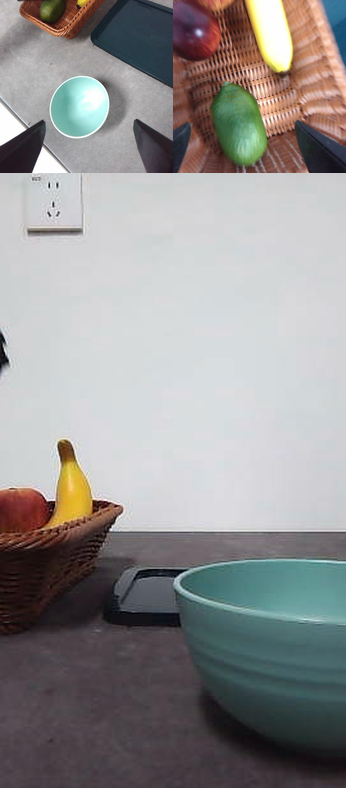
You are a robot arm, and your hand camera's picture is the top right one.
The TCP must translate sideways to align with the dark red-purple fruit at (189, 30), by 5.4cm to the left.
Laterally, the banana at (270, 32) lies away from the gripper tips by 2.9cm to the right.
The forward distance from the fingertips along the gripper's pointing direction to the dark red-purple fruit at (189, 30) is 6.4cm.
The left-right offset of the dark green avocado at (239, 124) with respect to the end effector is 0.5cm to the left.
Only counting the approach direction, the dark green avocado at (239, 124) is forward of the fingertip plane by 2.9cm.
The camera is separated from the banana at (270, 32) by 18.4cm.
